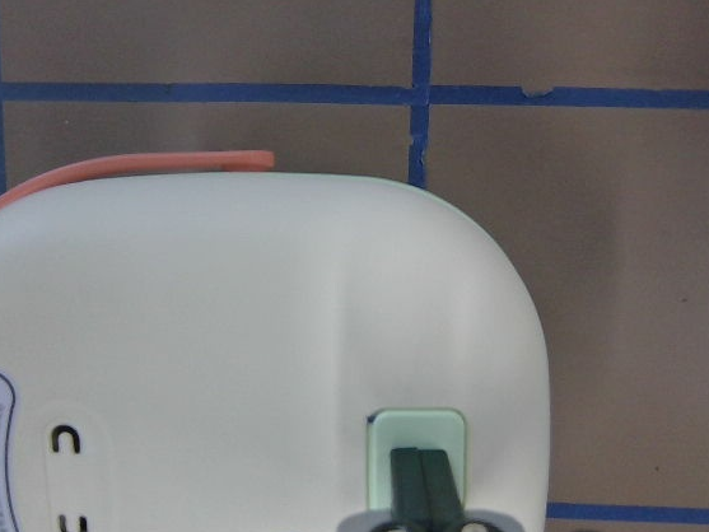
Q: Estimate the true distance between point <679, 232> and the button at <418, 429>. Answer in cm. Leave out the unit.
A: 23.9
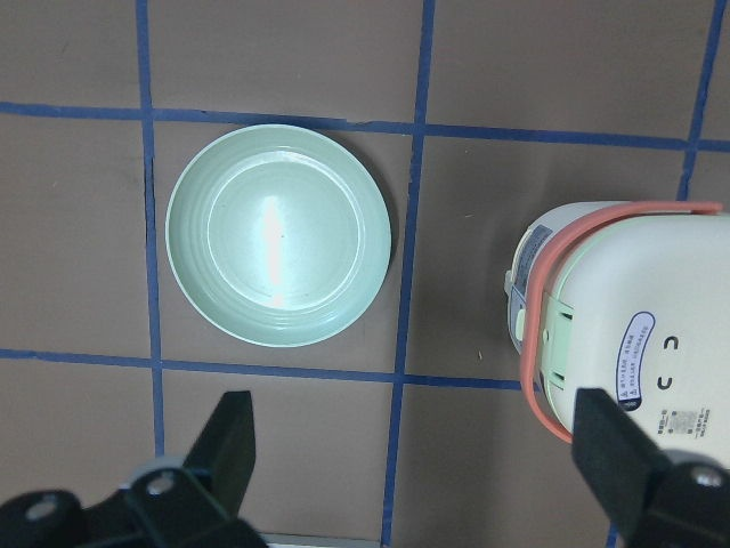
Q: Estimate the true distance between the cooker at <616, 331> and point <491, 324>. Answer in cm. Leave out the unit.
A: 19.3
